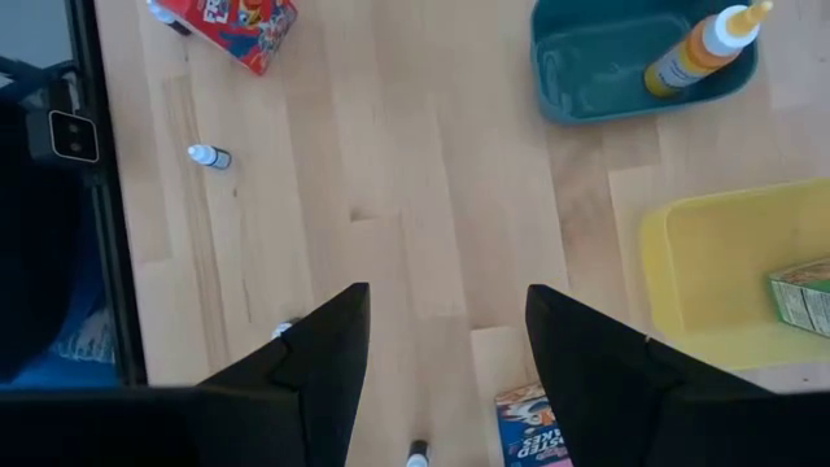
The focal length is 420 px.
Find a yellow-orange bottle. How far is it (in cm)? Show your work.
Location: (724, 33)
Opposite edges: (697, 25), (721, 66)
Span in pixels = √((721 - 697)² + (66 - 25)²) = 48 px
Physical span ≈ 3.3 cm
Depth = focal length · physical span / span in pixels = 420 · 3.3 / 48 = 28.9 cm
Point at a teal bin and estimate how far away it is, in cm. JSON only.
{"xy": [601, 38], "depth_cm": 36.8}
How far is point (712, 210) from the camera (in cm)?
36.1
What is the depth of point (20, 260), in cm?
54.7
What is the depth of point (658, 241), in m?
0.323
